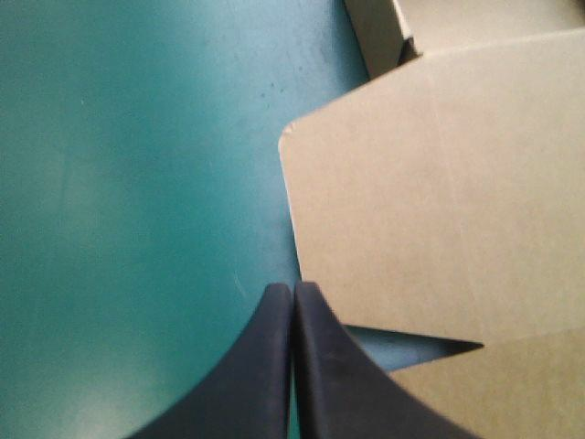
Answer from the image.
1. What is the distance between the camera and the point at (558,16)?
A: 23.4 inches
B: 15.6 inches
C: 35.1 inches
B
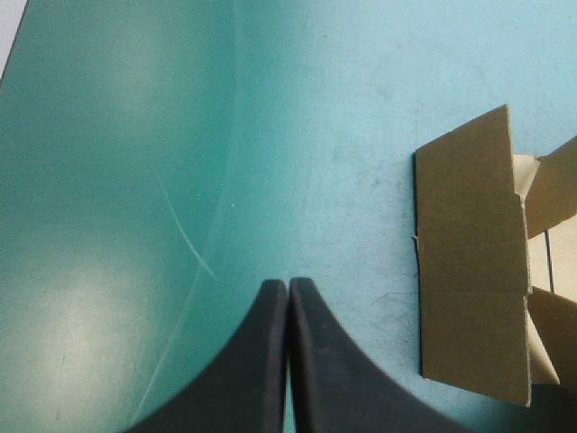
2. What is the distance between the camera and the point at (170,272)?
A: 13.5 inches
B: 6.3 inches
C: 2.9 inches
A
